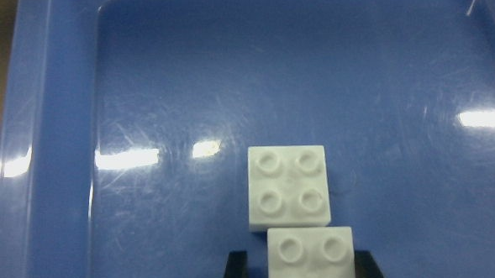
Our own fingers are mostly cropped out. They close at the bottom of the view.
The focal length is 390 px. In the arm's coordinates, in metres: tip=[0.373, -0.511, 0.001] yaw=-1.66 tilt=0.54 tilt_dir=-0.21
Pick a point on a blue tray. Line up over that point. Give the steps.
Blue tray: pixel (381, 49)
Spot straight below the gripper: (300, 276)
Gap right in the image ≈ 0.048 m
Gap up in the image ≈ 0.114 m
Image right, in the arm's axes = (cos(yaw), sin(yaw)) = (cos(-1.66), sin(-1.66)) = (-0.089, -0.996)
Image up, in the arm's axes = (-sin(yaw), cos(yaw)) = (0.996, -0.089)
Move = gap right · image right + gap up · image up = 0.048 · (-0.089, -0.996) + 0.114 · (0.996, -0.089) = (0.109, -0.058) m
Goal = tip + move = (0.373, -0.511) + (0.109, -0.058) = (0.482, -0.569) m
Distance to move = √(0.109² + (-0.058)²) = 0.123 m
Lined up already (within 0.02 m)? 0.123 ≥ 0.02, so no
